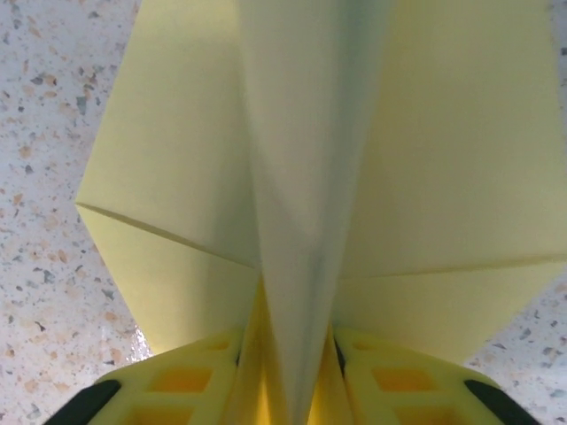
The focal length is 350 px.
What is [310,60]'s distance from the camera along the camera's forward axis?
0.274ft

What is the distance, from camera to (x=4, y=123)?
0.285ft

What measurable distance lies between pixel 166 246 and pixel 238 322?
2.9 cm

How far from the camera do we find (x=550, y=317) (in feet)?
0.30

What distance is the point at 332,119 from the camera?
0.09 meters

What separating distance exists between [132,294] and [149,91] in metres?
0.05

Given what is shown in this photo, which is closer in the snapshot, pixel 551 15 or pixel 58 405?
pixel 551 15

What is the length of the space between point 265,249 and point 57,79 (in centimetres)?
6.7

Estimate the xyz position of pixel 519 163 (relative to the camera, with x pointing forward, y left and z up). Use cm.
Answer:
(8.5, -5.8, 1.3)

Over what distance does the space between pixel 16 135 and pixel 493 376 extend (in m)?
0.14

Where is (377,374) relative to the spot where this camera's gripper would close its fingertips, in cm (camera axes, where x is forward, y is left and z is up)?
(-2.3, -1.7, 0.3)

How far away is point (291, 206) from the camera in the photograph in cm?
9.0

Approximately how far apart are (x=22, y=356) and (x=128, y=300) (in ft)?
0.12

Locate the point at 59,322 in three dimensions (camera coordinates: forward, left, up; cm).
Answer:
(9.6, 6.3, -3.0)

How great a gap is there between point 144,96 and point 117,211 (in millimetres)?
30

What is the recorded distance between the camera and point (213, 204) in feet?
0.29

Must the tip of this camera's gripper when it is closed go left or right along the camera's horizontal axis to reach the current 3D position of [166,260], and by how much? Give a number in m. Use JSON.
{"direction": "left", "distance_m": 0.033}

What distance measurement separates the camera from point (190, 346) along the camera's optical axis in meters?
0.08

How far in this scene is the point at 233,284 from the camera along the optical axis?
93 mm

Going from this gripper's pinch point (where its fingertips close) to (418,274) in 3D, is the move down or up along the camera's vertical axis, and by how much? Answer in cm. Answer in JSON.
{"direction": "up", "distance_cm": 1.9}

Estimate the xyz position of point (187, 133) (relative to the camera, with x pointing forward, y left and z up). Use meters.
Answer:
(0.086, 0.024, 0.021)

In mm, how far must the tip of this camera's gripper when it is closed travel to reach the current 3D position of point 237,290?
20

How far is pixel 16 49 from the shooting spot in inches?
3.30
